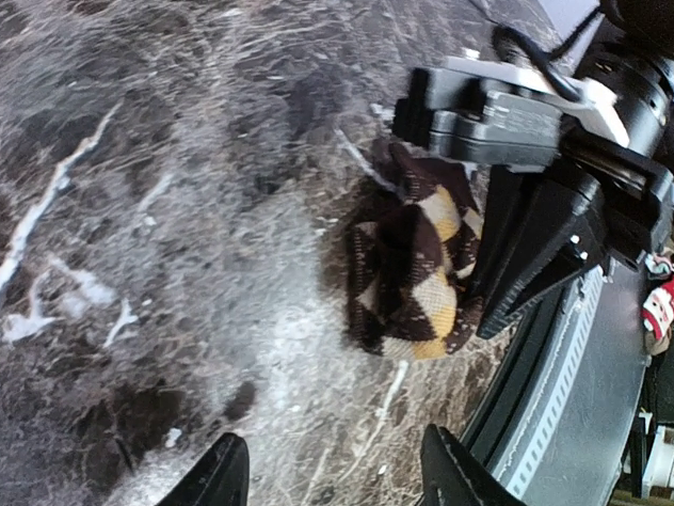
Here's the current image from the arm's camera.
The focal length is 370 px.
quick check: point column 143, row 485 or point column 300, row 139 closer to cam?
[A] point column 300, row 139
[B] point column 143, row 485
B

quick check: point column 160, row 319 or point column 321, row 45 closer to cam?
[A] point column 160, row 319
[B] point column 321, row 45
A

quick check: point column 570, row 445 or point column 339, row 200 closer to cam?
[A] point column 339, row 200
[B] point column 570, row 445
A

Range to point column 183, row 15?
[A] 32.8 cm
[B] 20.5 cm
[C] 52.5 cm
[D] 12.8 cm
D

